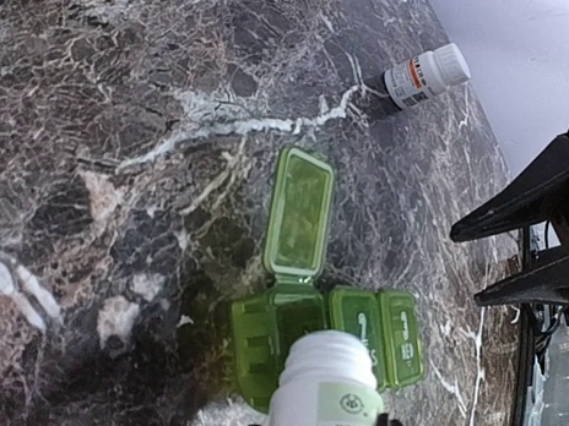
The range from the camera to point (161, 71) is 14 cm.
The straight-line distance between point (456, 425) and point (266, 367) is 20 cm.
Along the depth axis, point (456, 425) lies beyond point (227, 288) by 10 cm.
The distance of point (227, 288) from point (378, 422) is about 7 cm.
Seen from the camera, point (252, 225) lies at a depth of 15 cm.
